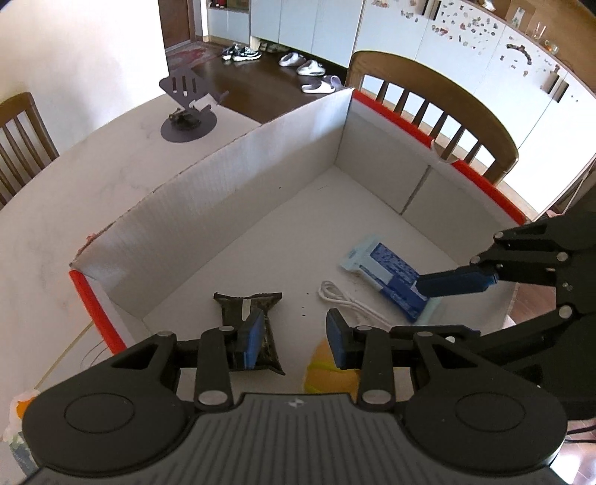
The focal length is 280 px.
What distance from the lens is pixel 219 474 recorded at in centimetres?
3.6

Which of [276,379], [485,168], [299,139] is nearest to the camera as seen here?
[276,379]

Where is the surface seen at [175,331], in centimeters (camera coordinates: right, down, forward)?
(-10.3, 7.1, 21.6)

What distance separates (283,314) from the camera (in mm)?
234

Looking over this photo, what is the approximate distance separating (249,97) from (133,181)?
1.666m

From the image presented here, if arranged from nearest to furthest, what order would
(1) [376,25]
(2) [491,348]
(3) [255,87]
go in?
(2) [491,348]
(1) [376,25]
(3) [255,87]

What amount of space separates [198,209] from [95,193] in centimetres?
20.6

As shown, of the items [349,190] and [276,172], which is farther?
[349,190]

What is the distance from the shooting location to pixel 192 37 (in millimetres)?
2139

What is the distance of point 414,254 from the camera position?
0.277 metres

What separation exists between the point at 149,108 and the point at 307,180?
302 mm

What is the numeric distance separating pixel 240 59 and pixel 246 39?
293 mm

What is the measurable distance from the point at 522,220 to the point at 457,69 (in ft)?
5.164

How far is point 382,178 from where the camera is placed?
0.283 m

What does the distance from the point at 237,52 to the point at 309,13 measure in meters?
0.734

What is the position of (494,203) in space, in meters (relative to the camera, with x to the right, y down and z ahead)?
(0.174, -0.039, 0.196)

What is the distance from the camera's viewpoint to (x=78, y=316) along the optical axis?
21.0cm

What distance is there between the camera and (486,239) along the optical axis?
0.735 ft

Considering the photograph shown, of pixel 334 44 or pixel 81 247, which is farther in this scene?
pixel 334 44

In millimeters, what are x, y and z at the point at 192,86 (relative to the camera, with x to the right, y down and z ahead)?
(-132, -208, 298)

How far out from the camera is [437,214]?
257 mm

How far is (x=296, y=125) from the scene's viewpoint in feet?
0.709

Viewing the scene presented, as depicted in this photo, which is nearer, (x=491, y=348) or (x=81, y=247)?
(x=491, y=348)
